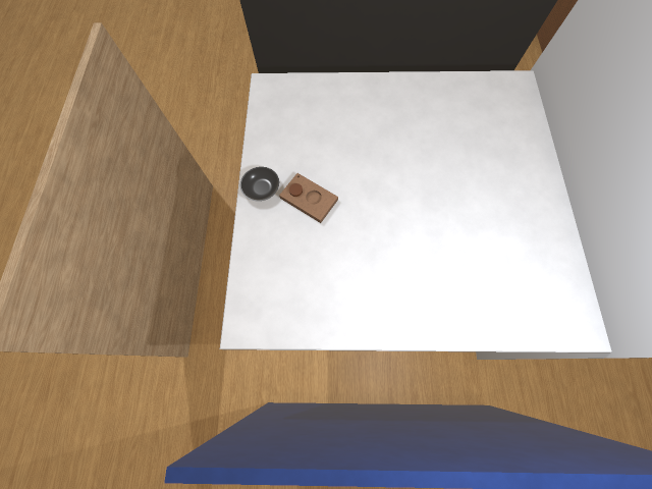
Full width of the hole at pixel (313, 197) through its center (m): 0.037
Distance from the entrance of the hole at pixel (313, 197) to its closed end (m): 0.009
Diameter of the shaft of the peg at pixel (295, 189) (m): 0.031
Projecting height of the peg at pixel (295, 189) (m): 0.007
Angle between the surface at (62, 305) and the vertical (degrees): 0
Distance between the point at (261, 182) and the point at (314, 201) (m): 0.140
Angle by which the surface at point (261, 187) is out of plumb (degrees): 90
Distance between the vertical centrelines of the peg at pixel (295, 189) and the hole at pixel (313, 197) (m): 0.045
